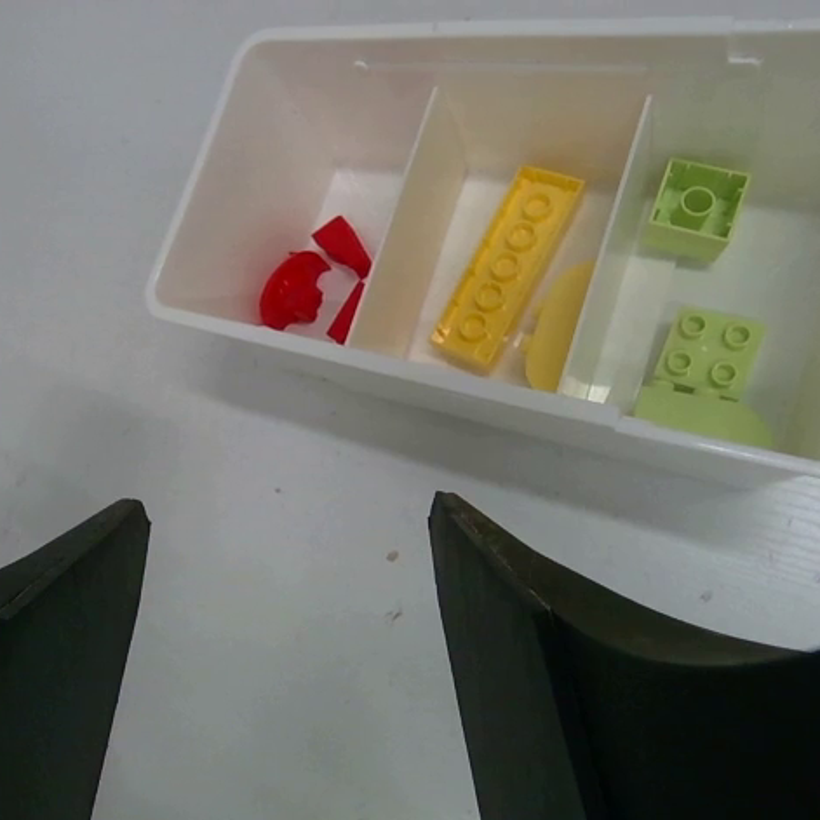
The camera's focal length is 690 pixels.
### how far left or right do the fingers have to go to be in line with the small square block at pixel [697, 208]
Right: 16.7 centimetres.

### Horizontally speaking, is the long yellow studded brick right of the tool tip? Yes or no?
Yes.

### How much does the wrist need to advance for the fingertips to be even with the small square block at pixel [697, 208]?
16.9 centimetres.

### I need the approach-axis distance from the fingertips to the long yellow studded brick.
18.0 centimetres.

